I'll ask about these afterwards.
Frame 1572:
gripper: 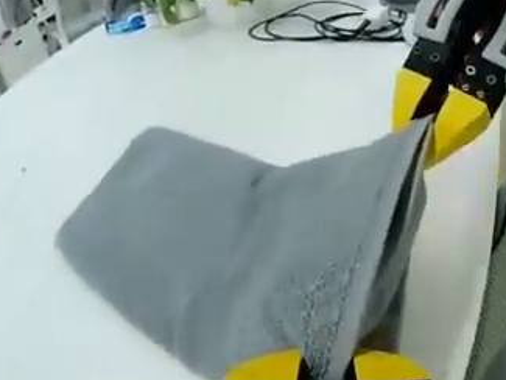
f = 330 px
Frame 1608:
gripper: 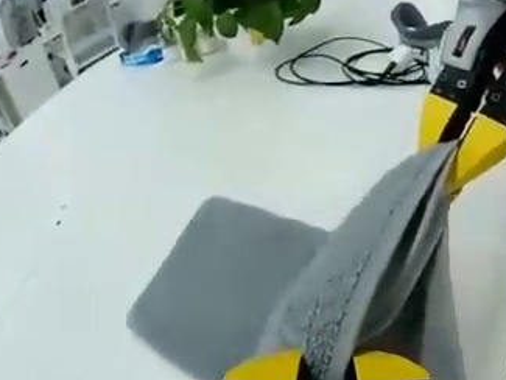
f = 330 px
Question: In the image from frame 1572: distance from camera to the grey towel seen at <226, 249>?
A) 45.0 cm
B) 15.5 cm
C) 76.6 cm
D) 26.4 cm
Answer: D

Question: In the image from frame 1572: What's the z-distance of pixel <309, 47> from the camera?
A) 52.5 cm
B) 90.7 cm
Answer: A

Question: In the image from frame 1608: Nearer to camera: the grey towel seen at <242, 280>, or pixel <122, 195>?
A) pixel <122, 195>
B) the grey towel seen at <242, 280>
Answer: B

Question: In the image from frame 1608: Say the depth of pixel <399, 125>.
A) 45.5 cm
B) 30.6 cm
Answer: A

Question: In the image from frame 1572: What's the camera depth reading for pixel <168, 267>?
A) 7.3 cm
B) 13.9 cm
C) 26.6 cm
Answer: C

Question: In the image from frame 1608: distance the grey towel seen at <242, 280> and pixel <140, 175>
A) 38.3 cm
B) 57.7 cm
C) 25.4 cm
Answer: C

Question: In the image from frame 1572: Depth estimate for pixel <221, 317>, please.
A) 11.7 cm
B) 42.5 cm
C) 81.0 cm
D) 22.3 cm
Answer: D

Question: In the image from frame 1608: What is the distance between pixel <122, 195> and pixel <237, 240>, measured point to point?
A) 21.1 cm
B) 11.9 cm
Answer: A

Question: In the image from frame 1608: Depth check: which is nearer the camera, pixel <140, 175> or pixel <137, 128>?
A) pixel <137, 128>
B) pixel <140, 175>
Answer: B

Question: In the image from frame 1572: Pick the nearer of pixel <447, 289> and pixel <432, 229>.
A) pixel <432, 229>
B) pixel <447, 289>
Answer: B

